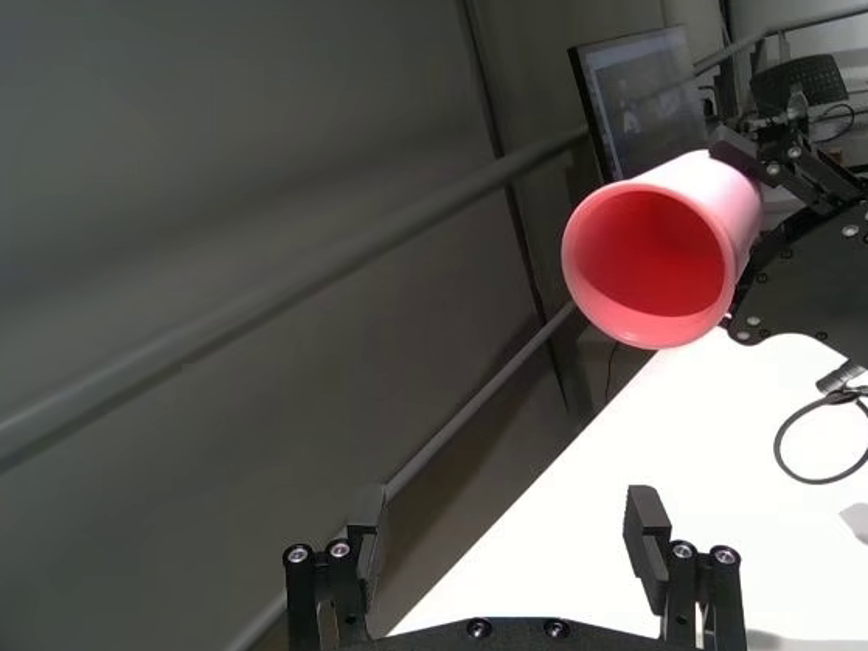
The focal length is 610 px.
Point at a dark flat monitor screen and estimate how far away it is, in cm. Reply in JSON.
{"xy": [642, 97], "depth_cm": 116.6}
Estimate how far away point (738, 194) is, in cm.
23.7
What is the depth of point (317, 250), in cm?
102.4
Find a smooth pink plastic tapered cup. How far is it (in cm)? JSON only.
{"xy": [662, 250], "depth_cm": 27.4}
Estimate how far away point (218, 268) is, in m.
0.879
